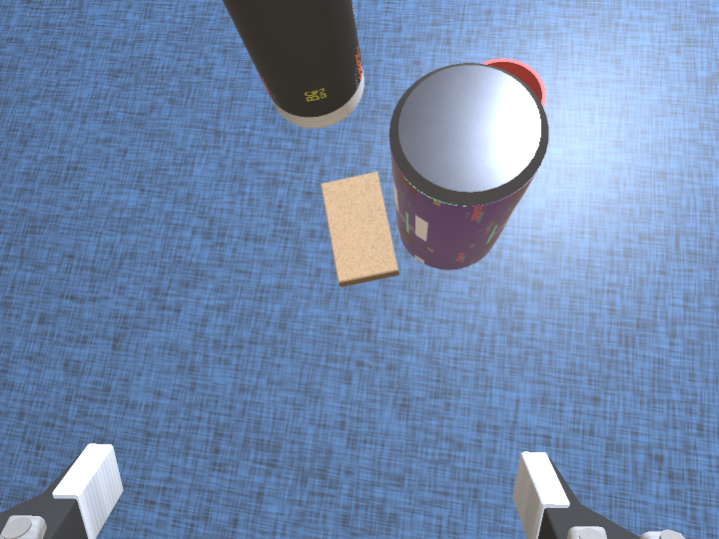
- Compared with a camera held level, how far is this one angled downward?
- 75°
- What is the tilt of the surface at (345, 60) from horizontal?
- 90°
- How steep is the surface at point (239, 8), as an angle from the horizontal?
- 89°
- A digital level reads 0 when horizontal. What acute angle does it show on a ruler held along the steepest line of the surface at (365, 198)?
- 0°
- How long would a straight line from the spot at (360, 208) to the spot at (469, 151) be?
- 4.8 in
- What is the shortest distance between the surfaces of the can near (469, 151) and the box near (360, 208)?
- 0.2 in
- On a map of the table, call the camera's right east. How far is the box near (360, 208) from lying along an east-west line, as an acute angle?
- 79°
